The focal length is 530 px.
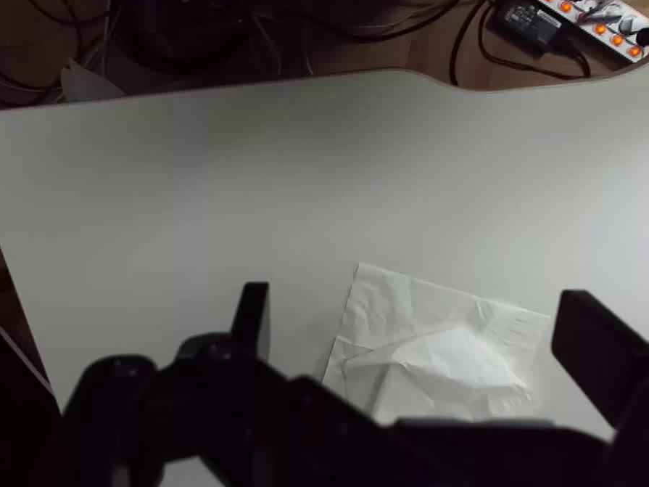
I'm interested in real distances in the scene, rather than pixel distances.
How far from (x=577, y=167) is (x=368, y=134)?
0.205 m

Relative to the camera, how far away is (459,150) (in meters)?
0.529

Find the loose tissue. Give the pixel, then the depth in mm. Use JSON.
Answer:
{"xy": [428, 345], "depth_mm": 583}

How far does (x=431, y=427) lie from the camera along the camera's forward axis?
9.5 cm

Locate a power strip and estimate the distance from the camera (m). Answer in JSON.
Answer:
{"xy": [602, 28], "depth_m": 1.237}

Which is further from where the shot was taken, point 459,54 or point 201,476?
point 459,54

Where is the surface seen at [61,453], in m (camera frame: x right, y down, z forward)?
(-0.042, 0.033, 0.084)

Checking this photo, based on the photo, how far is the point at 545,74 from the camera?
4.267 ft

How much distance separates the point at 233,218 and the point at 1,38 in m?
1.256

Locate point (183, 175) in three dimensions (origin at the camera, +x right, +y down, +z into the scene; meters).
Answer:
(-0.153, -0.074, 0.572)

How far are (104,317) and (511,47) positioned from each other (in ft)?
3.655

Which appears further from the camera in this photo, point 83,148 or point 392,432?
point 83,148

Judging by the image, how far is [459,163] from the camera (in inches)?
21.02

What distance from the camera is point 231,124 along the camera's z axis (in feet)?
1.792

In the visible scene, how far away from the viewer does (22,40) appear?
1417 millimetres

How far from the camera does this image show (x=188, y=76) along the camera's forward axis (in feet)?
4.587

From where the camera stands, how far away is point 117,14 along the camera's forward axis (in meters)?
1.357

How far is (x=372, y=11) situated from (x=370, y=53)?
0.316ft

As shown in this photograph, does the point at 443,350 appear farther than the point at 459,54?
No
